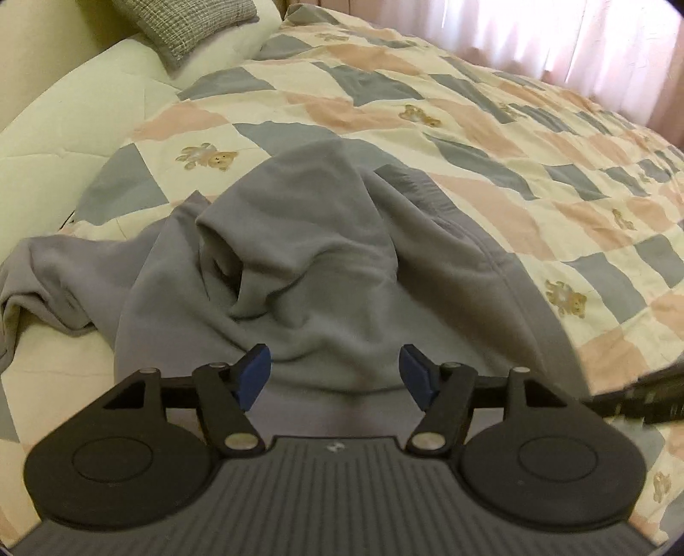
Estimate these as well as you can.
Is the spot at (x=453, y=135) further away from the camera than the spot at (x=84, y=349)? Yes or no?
Yes
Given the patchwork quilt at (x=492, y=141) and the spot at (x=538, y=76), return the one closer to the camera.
patchwork quilt at (x=492, y=141)
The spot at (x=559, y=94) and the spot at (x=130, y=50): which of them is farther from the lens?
spot at (x=559, y=94)
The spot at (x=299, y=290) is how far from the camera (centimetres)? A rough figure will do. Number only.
21
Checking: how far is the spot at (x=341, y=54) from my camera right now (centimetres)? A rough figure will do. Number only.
56
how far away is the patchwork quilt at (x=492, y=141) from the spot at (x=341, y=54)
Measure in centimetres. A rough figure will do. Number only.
36
